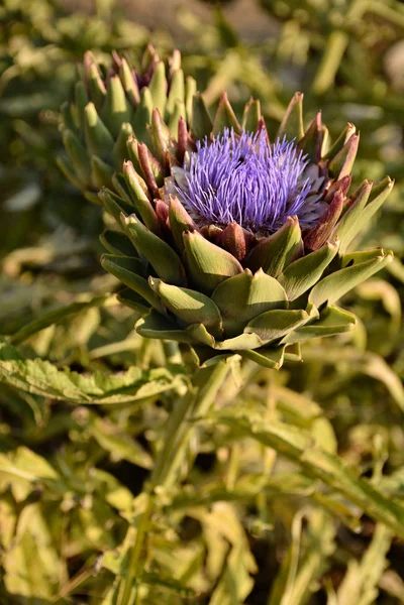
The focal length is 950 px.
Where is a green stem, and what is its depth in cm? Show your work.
Location: (172, 460)
Opposite edges: (119, 603), (220, 361)
Apparent size = √((220 − 119)² + (603 − 361)²) = 262 px
Actual size ≈ 13.0 cm
Depth = focal length × actual size ÷ apparent size = 950 × 13.0 ÷ 262 = 47.1 cm
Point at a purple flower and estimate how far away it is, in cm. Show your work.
Location: (247, 183)
Opposite edges: (176, 177), (311, 189)
Apparent size = √((311 − 176)² + (189 − 177)²) = 136 px
Actual size ≈ 5.8 cm
Depth = focal length × actual size ÷ apparent size = 950 × 5.8 ÷ 136 = 40.5 cm
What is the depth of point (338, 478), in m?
0.456
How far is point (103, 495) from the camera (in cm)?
53.5
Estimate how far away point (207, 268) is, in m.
0.378
